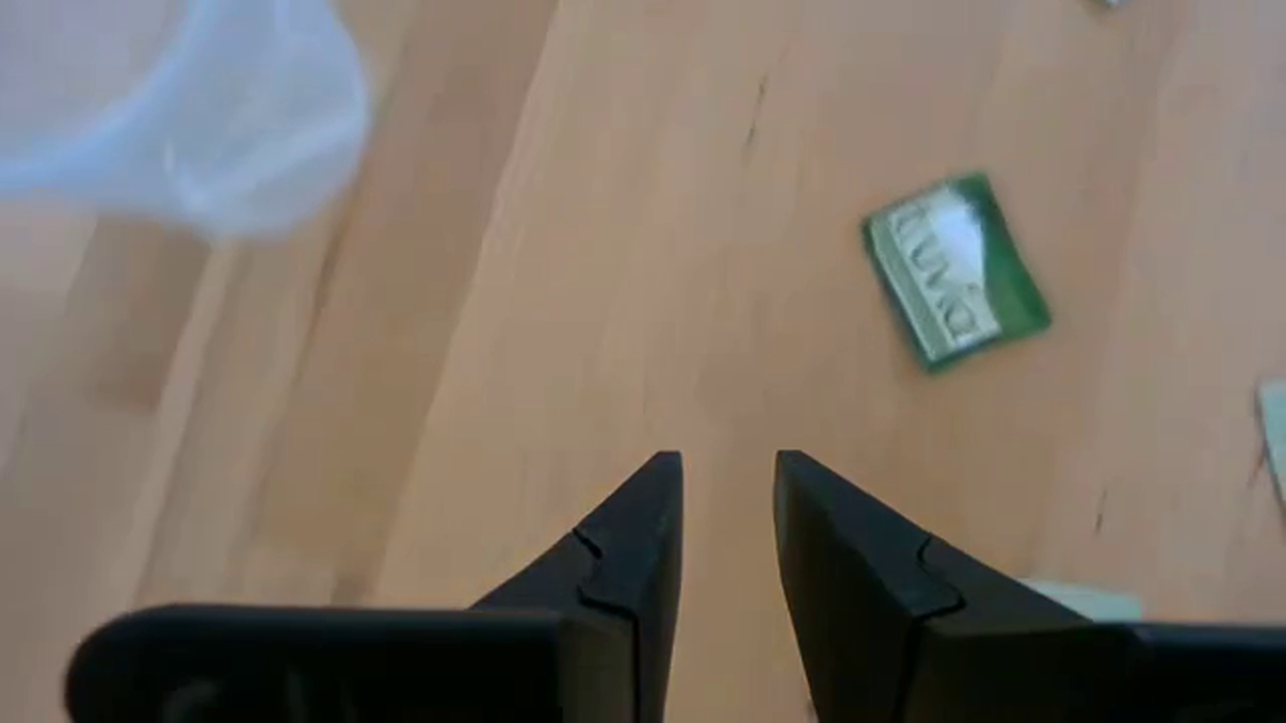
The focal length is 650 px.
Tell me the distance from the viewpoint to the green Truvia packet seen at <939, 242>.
0.194 meters
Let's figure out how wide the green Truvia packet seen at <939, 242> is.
0.039 meters
